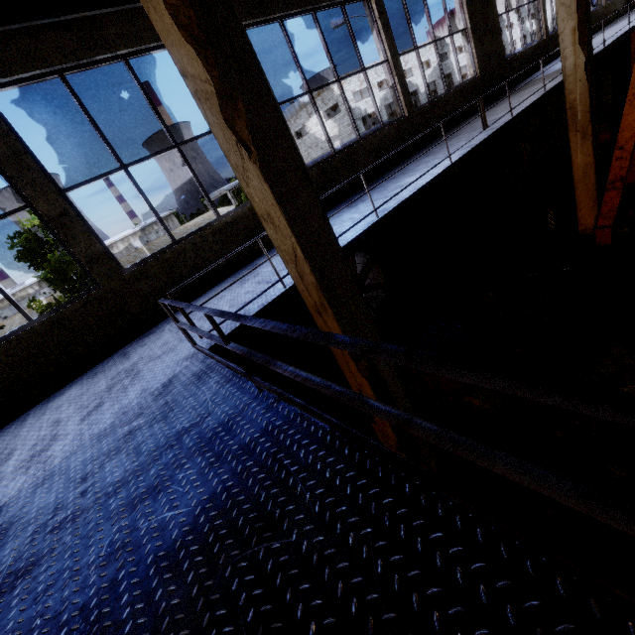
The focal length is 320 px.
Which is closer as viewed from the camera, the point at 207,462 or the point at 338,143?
the point at 207,462

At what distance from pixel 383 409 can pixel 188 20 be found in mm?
3164

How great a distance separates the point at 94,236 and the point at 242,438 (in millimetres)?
4483

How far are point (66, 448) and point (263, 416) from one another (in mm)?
2120

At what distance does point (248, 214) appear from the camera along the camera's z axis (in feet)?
19.6

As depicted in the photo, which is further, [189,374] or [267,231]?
[267,231]

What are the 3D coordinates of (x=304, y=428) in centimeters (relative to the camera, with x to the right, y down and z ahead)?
(-7, 57, 164)

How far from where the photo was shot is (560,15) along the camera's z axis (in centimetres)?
703

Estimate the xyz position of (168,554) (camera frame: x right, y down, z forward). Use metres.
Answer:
(-0.65, 1.02, 1.37)

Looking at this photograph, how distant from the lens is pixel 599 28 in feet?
52.4

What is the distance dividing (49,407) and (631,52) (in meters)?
32.5

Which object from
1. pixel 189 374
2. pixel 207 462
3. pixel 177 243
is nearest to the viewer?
pixel 207 462

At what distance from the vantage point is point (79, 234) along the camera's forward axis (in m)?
4.53

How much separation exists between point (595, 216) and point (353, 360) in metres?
9.35

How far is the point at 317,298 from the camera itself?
3.50 metres

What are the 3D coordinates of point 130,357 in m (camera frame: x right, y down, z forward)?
(-2.53, 0.54, 4.30)

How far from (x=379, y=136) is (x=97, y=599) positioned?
8.90 m

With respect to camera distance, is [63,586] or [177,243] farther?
[177,243]

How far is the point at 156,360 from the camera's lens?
3.69 metres

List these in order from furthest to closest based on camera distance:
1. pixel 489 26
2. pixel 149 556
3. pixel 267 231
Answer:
pixel 489 26 > pixel 267 231 > pixel 149 556

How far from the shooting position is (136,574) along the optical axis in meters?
1.36

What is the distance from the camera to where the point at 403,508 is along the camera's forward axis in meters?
1.09

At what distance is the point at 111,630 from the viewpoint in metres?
1.20
